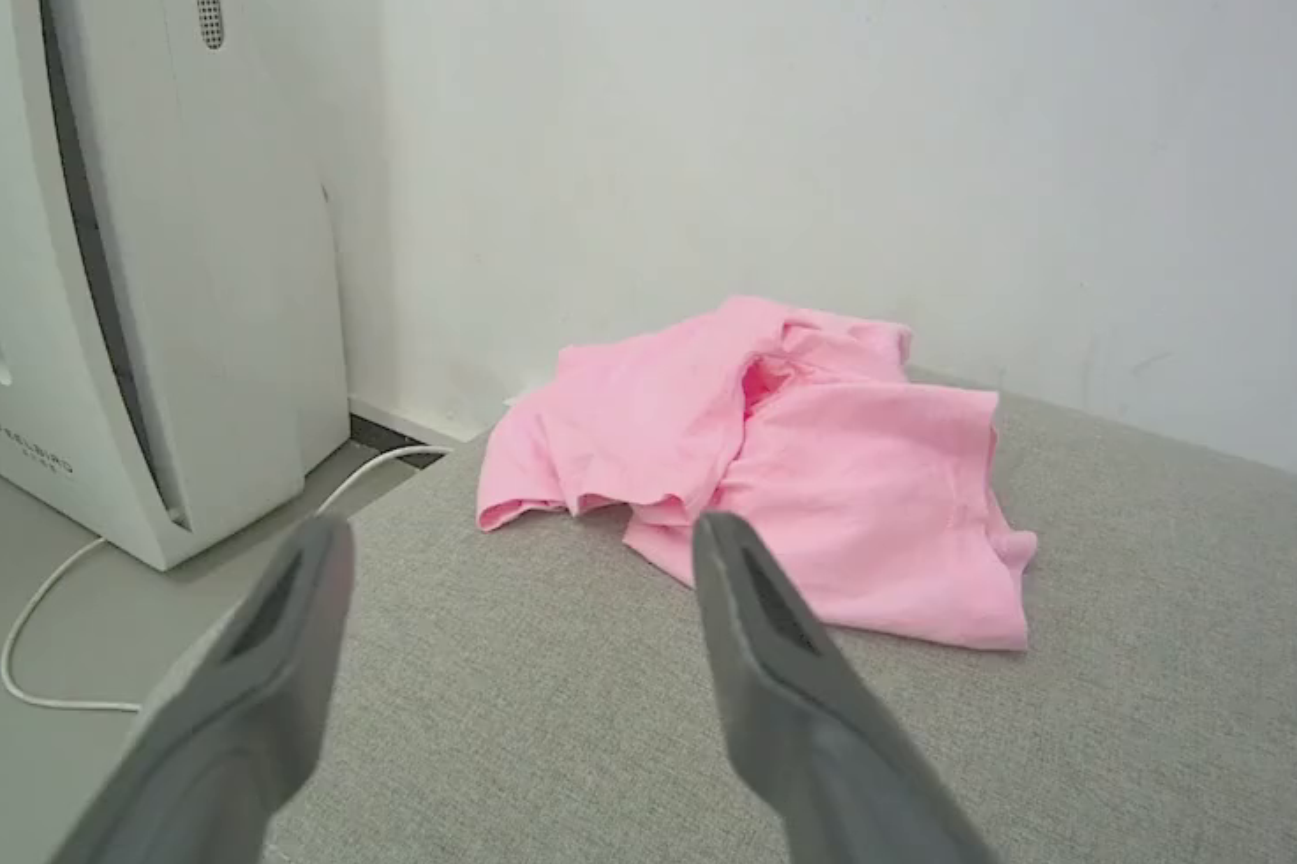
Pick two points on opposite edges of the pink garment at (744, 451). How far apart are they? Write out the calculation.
Actual size ~ 22.6 cm
Edge pixels: (513, 408), (995, 498)
Size in pixels = sqrt((995 - 513)**2 + (498 - 408)**2) = 490 px
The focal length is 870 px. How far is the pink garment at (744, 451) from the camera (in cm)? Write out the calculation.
Distance = focal length * actual size / size in pixels = 870 * 22.6 / 490 = 40.1 cm
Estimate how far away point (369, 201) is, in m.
1.027
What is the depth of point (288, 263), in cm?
97.3
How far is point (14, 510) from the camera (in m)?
1.071
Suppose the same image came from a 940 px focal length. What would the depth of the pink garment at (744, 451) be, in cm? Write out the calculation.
Distance = focal length * actual size / size in pixels = 940 * 22.6 / 490 = 43.4 cm
